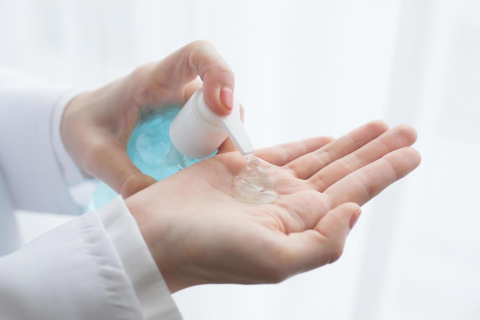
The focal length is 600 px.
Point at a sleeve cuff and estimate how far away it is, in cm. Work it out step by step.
Location: (58, 143)
Endpoints: (63, 95), (69, 184)
Size in pixels = √((69 - 63)² + (184 - 95)²) = 89 px
Actual size ≈ 7.2 cm
Distance = focal length · actual size / size in pixels = 600 · 7.2 / 89 = 48.5 cm
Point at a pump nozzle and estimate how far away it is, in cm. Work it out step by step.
Location: (237, 132)
Endpoints: (233, 102), (247, 154)
Size in pixels = √((247 - 233)² + (154 - 102)²) = 54 px
Actual size ≈ 3.3 cm
Distance = focal length · actual size / size in pixels = 600 · 3.3 / 54 = 36.7 cm
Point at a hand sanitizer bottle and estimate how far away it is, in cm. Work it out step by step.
Location: (177, 141)
Endpoints: (85, 209), (239, 111)
Size in pixels = √((239 - 85)² + (209 - 111)²) = 183 px
Actual size ≈ 12.2 cm
Distance = focal length · actual size / size in pixels = 600 · 12.2 / 183 = 40.0 cm
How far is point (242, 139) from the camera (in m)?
0.367
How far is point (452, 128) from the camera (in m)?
0.499
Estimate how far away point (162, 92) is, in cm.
42.6
